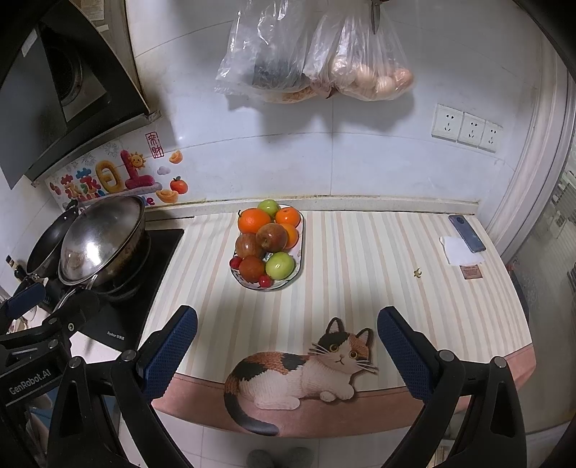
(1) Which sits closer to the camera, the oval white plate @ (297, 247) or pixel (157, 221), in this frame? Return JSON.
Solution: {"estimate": "oval white plate @ (297, 247)"}
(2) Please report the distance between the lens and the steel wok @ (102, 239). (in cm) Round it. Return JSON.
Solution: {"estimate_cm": 38}
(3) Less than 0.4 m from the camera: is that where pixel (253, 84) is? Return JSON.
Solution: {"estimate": true}
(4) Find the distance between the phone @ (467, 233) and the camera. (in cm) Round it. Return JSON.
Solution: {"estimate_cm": 52}
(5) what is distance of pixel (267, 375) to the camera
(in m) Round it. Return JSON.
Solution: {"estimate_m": 0.35}
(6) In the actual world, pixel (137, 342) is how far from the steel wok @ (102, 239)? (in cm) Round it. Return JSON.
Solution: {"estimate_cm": 25}
